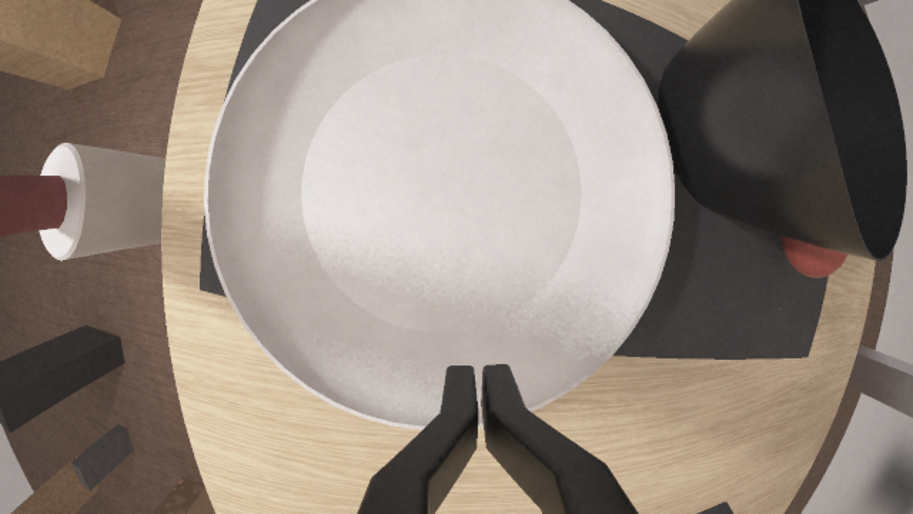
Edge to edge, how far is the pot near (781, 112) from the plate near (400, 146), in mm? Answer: 14
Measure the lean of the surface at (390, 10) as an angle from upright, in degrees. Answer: 63
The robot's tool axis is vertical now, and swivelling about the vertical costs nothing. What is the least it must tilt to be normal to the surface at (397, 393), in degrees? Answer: 33
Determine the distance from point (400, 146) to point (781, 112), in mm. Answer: 177
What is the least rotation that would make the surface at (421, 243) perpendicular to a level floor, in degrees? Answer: 90
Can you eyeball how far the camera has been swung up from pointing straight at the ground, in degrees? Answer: 9
